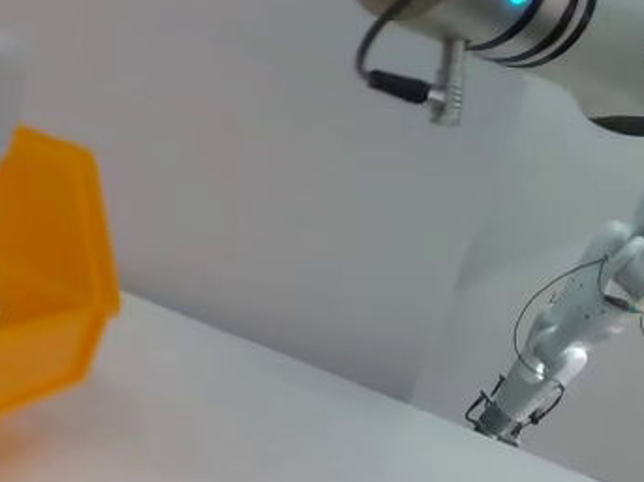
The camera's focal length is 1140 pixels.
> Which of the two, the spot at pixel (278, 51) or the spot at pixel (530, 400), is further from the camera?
The spot at pixel (530, 400)
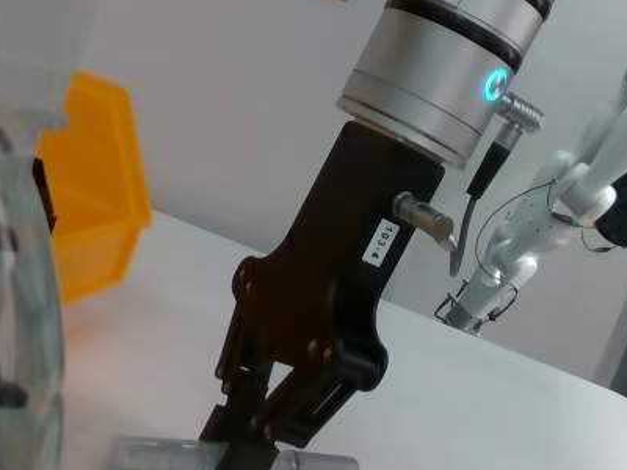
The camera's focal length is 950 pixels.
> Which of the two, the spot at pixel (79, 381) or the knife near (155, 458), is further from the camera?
The spot at pixel (79, 381)
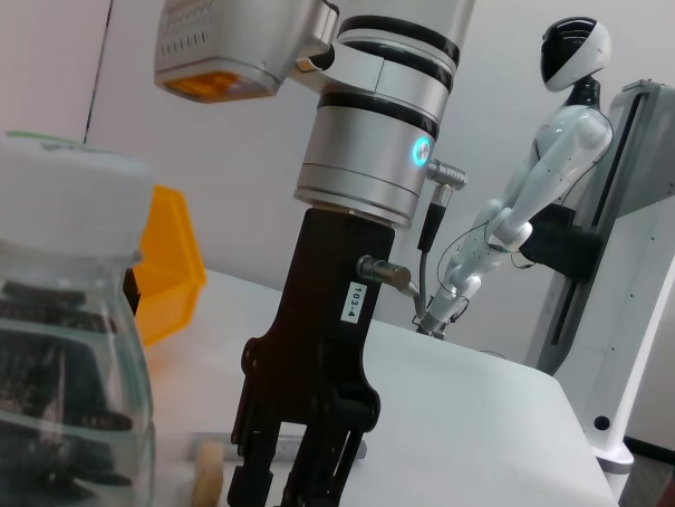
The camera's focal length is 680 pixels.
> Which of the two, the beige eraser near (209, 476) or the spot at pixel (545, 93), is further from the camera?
The spot at pixel (545, 93)
